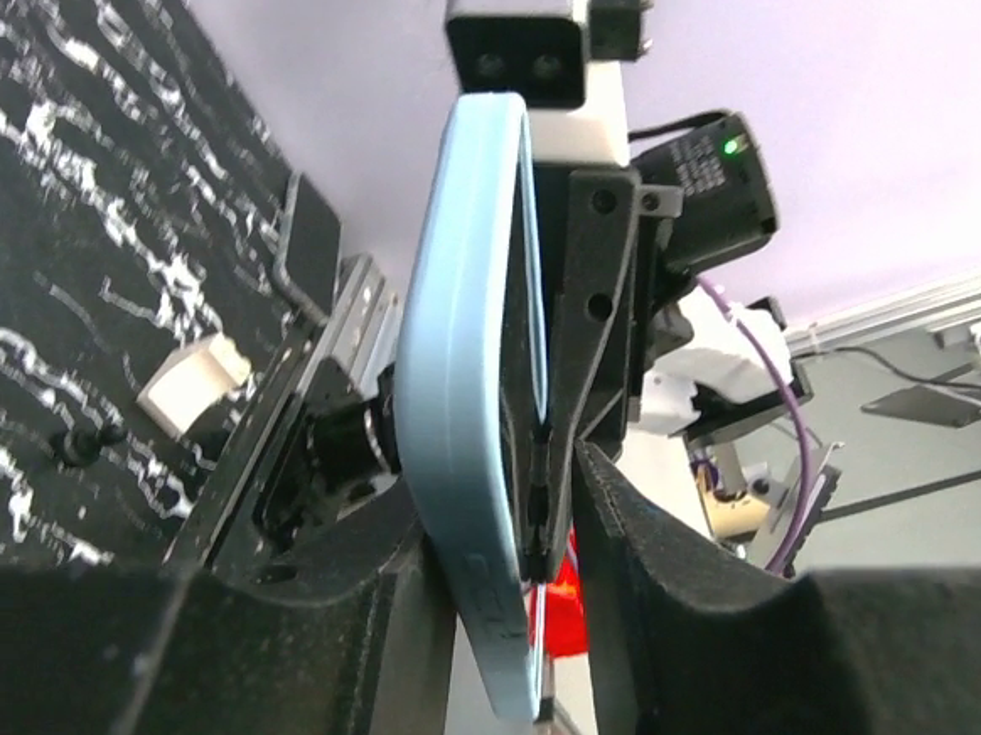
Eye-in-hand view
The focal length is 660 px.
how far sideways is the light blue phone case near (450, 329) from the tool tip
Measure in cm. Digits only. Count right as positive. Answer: -0.7
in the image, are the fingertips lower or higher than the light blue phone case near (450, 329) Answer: lower
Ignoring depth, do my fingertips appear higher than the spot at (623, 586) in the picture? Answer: yes
